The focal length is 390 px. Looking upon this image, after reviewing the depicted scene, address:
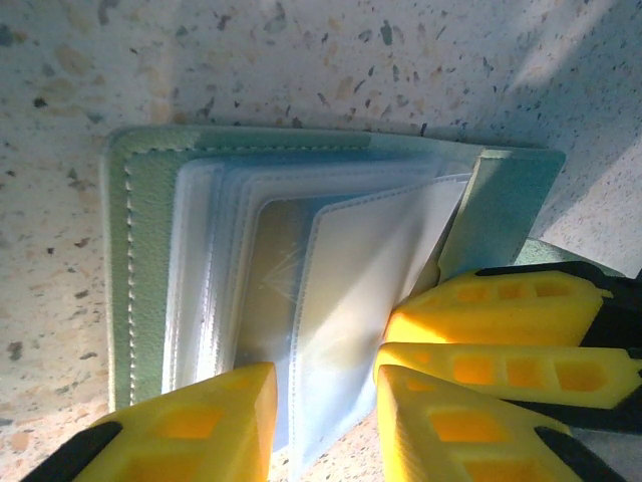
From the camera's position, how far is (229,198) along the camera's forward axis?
2.84 inches

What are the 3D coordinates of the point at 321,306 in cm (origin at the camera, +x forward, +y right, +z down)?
(9.6, 0.0, 1.6)

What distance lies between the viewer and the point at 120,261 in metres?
0.07

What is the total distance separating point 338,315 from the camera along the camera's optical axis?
10.3cm

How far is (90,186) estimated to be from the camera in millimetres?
65

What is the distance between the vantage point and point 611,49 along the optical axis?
0.14m

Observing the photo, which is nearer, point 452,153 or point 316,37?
point 316,37

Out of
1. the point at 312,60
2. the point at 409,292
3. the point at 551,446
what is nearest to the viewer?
the point at 551,446

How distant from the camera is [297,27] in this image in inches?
2.85

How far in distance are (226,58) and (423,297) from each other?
9.7 cm

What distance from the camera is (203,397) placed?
2.85 inches

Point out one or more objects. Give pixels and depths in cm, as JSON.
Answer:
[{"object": "holder", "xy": [139, 291], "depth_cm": 7.9}, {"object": "desk", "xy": [301, 60], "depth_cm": 7.6}]

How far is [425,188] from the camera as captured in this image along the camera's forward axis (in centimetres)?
10.2

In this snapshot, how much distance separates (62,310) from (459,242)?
0.381 feet

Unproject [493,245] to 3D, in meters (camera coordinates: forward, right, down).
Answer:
(0.153, 0.068, 0.002)

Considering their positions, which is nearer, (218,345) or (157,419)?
(157,419)

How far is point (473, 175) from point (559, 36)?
5.2cm

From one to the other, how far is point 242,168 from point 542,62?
108 mm
